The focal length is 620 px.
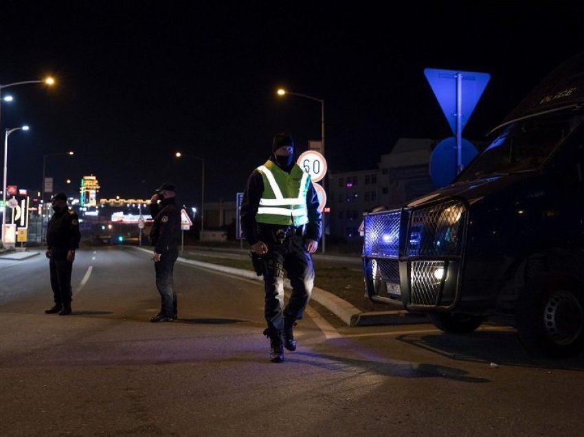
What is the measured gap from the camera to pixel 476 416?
13.8 ft

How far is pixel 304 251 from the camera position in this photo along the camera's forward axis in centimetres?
594

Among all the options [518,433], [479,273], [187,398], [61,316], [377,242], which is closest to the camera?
[518,433]

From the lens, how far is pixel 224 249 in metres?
53.2

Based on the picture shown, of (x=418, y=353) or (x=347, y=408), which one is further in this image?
(x=418, y=353)

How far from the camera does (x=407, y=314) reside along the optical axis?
8.12m

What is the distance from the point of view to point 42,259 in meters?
31.2

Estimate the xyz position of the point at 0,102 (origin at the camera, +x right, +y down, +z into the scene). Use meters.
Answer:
(-15.82, -6.28, 33.47)

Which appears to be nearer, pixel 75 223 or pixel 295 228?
pixel 295 228

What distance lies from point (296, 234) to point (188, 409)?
2.08m

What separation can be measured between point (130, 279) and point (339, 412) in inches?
513

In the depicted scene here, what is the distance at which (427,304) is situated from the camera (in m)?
5.85

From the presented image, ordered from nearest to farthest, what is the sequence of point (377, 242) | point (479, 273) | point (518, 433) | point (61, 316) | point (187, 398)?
point (518, 433), point (187, 398), point (479, 273), point (377, 242), point (61, 316)

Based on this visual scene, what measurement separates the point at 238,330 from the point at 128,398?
124 inches

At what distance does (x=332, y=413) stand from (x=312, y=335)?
3.19m

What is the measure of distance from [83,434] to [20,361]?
2318 mm

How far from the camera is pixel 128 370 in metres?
5.55

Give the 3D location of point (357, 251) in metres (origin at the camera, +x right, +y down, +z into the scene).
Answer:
(4.56, 2.31, 42.84)

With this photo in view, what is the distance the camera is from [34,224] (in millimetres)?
70188

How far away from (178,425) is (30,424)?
98 centimetres

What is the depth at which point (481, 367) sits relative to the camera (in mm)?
5543

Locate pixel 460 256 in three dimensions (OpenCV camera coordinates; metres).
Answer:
(1.50, 0.34, 5.48)

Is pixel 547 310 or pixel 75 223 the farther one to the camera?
pixel 75 223
